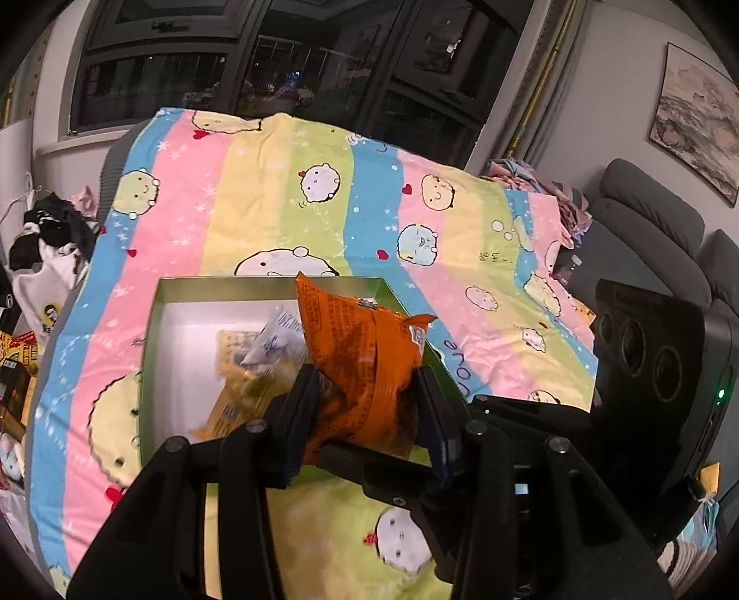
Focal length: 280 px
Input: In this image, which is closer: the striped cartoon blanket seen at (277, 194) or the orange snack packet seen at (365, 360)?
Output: The orange snack packet is closer to the camera.
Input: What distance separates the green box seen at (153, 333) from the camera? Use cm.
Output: That's 19.5 cm.
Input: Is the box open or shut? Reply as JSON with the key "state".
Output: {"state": "open"}
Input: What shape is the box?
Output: Rectangular, with an open top
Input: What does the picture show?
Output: A black gripper holds an orange packet over a green-edged box with other packets inside, on a colorful striped cartoon cloth in a room with a grey sofa and dark windows.
